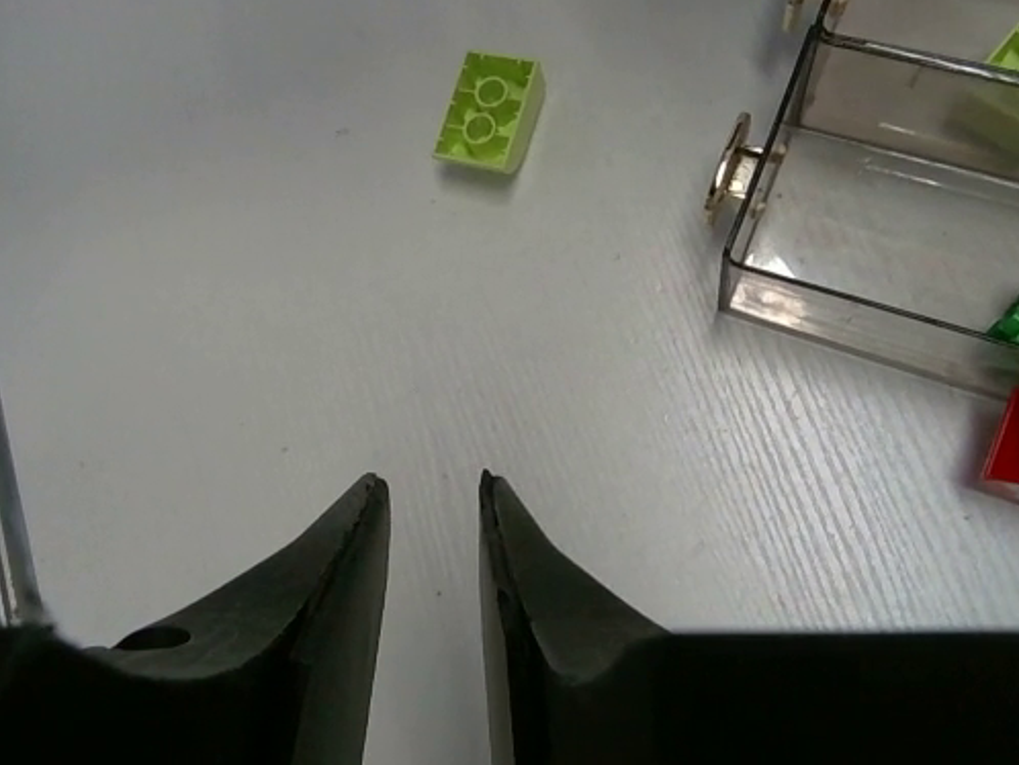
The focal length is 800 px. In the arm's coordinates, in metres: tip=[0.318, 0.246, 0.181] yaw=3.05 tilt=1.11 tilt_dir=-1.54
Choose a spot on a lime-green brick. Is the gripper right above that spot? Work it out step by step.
Lime-green brick: pixel (496, 101)
Spot straight below the gripper: (551, 537)
Error right in the image ≈ -0.018 m
Error up in the image ≈ 0.177 m
Image right, in the arm's axes = (cos(yaw), sin(yaw)) = (cos(3.05), sin(3.05)) = (-0.996, 0.091)
Image up, in the arm's axes = (-sin(yaw), cos(yaw)) = (-0.091, -0.996)
Move = error right · image right + error up · image up = -0.018 · (-0.996, 0.091) + 0.177 · (-0.091, -0.996) = (0.002, -0.178) m
Goal = tip + move = (0.318, 0.246) + (0.002, -0.178) = (0.320, 0.068) m
Length of the move = √(0.002² + (-0.178)²) = 0.178 m
Lined up (within 0.02 m)? 0.178 ≥ 0.02, so no
